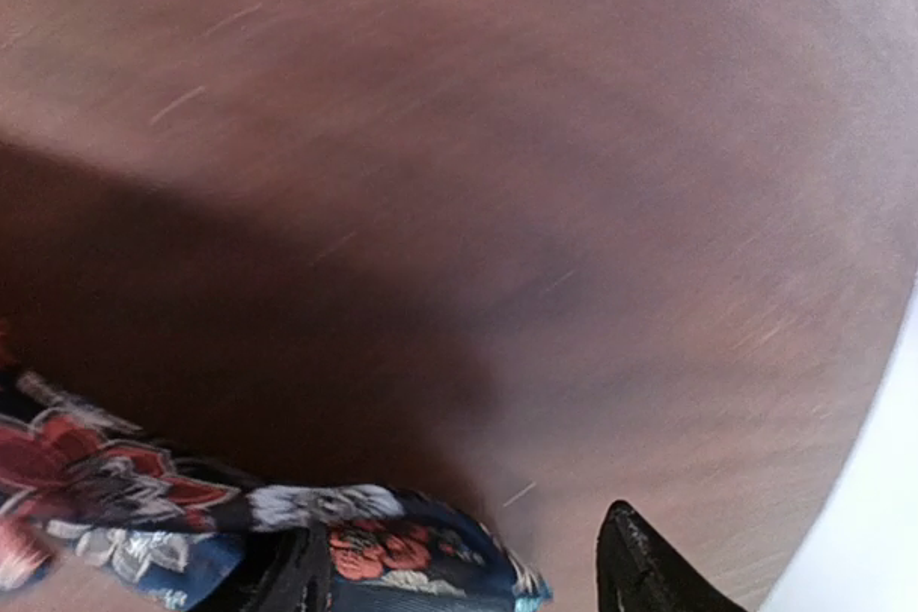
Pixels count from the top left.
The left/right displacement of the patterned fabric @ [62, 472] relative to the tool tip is 6.4 cm left.
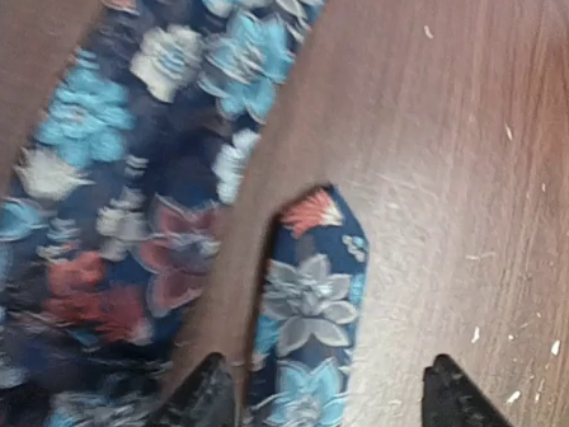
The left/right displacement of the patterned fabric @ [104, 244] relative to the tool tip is 6.7 cm left.
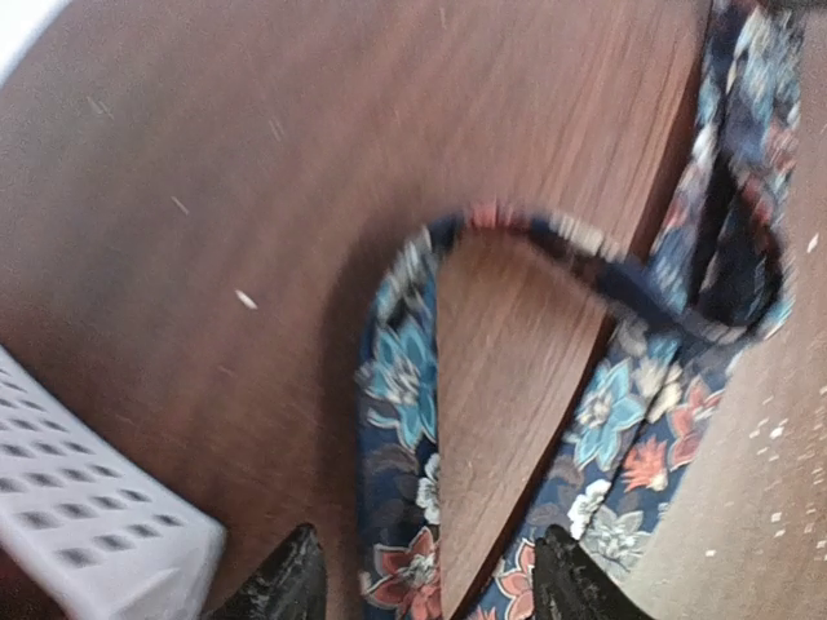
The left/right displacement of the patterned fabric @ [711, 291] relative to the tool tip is 11.6 cm right.
